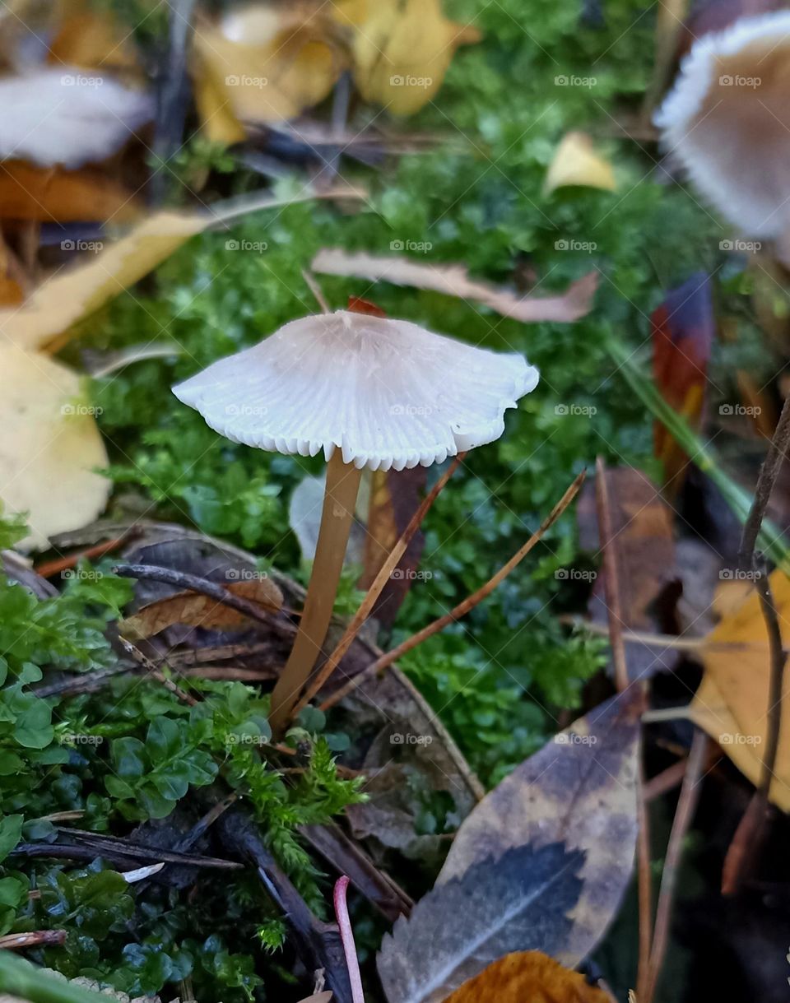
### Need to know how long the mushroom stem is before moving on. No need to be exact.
26 mm

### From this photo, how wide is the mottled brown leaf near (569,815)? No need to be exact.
15 mm

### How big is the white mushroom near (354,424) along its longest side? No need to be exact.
38 mm

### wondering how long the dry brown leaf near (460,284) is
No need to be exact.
34 mm

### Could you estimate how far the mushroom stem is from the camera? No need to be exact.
94 mm

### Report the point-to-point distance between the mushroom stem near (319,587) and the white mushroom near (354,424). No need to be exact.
18 mm

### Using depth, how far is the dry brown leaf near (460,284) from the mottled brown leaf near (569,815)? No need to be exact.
61 mm

